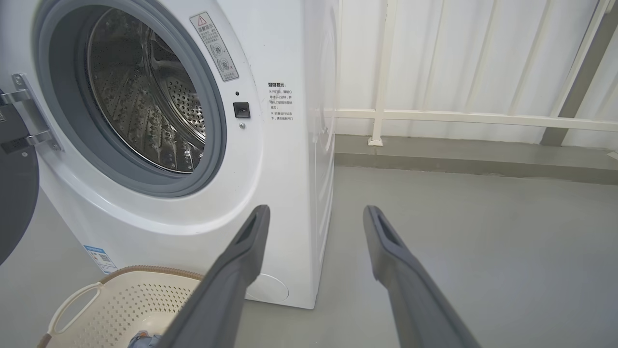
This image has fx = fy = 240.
Q: Pixel (485, 317) from pixel (222, 152), distance?
(A) 339mm
(B) 1152mm
(C) 625mm
A: C
Q: Pixel (352, 301) from pixel (435, 229), distance?
(A) 174mm
(B) 83mm
(C) 363mm
A: C
Q: Pixel (511, 85) from pixel (427, 210), distance?
(A) 639mm
(B) 1629mm
(C) 1020mm
A: A
